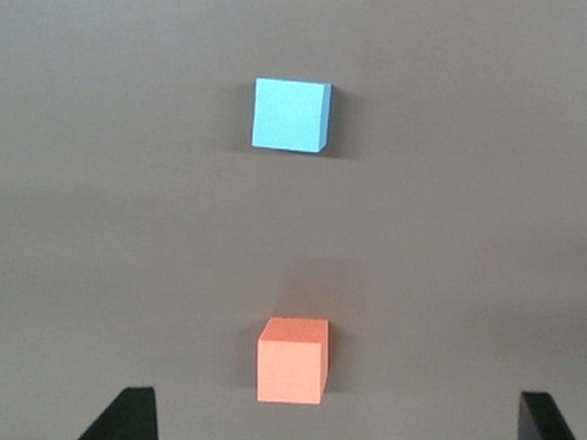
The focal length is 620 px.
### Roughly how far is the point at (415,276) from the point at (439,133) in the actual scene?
About 0.147 metres, straight-line.

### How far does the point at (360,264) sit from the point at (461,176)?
I get 0.136 metres.

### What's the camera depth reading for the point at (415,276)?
The depth is 0.626 metres.

